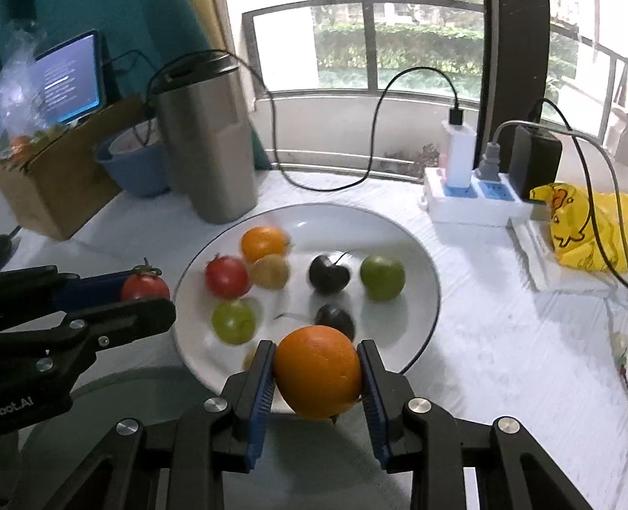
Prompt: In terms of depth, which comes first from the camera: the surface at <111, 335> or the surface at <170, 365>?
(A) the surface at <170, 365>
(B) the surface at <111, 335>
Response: (B)

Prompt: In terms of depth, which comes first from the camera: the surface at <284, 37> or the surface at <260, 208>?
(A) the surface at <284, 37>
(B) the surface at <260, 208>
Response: (B)

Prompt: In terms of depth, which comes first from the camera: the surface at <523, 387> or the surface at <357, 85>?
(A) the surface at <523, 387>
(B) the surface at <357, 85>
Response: (A)

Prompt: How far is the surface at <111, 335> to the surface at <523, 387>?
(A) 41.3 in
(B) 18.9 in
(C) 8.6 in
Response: (C)

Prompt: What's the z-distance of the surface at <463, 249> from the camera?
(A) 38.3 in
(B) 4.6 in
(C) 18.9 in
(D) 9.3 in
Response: (D)

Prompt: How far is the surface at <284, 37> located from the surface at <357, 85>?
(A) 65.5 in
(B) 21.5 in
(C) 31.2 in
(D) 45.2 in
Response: (B)

